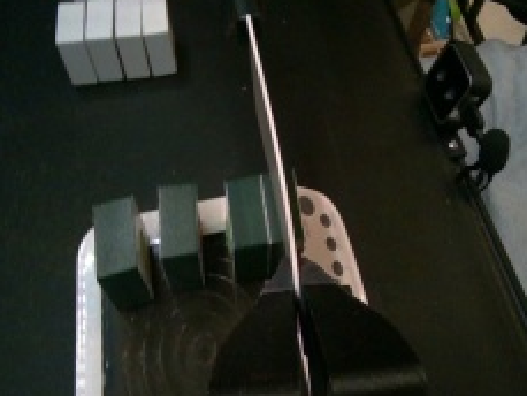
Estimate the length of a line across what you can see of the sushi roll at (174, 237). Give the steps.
Physical size ≈ 2.1 cm
Opposite edges: (160, 239), (199, 236)
Size in pixels = √((199 − 160)² + (239 − 236)²) = 39 px
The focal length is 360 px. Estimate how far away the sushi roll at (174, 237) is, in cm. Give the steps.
Distance from the camera = focal length × physical size / size in pixels = 360 × 2.1 / 39 = 19.4 cm
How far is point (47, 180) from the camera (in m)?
0.276
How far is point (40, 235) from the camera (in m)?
0.260
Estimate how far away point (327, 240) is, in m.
0.261
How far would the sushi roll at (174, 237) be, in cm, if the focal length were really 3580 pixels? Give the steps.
Distance from the camera = focal length × physical size / size in pixels = 3580 × 2.1 / 39 = 192.8 cm
